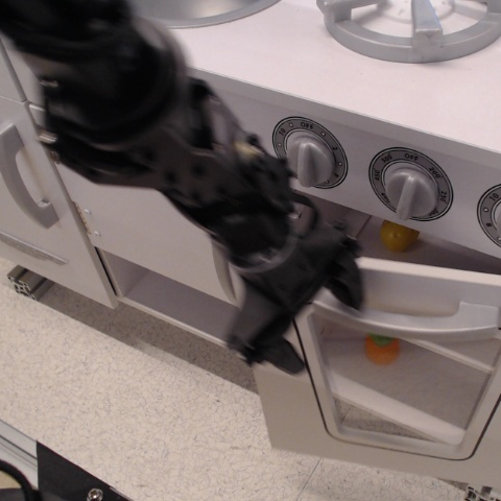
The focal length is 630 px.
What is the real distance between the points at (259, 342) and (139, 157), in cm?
16.2
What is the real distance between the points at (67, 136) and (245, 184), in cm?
8.6
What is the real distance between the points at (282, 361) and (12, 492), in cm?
16.6
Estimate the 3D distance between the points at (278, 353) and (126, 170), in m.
0.164
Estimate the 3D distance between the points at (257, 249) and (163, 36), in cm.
13.7
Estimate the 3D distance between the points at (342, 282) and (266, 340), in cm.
6.5
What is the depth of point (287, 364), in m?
0.394
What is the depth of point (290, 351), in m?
0.389
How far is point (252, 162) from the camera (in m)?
0.281
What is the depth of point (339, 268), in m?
0.395
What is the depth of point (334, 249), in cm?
39.5
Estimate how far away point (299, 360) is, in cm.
40.3
